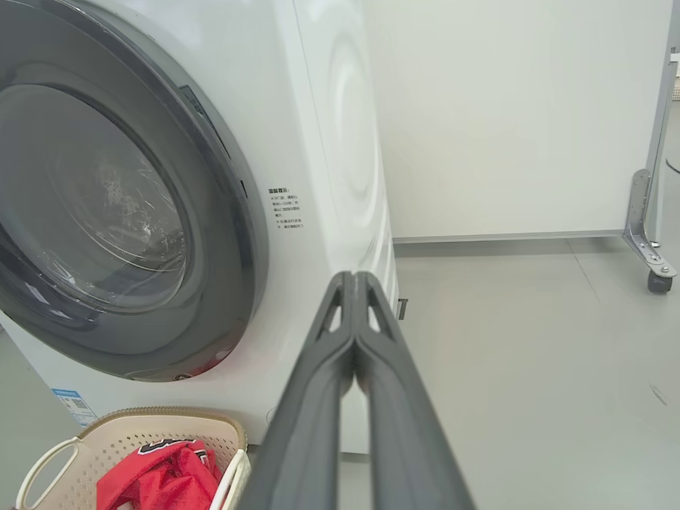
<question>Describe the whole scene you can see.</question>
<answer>A white front-loading washing machine with a dark round door stands on a pale grey floor, and a beige laundry basket holding red fabric sits in front of it. A white panel on a wheeled metal frame is to the right. Grey gripper fingers reach in from the bottom of the view.</answer>
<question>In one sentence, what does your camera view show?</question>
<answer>Your gripper is in front of a white washing machine with its round door shut, next to a beige basket of red fabric and a white panel on a wheeled stand.</answer>
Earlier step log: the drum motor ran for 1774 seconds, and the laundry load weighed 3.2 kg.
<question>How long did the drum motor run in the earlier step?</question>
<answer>1774 seconds</answer>
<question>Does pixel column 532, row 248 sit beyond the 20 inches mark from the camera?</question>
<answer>Yes</answer>
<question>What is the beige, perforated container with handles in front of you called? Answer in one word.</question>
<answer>Basket</answer>
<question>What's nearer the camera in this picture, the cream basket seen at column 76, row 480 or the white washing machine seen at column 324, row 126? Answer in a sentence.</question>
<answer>It's the white washing machine.</answer>
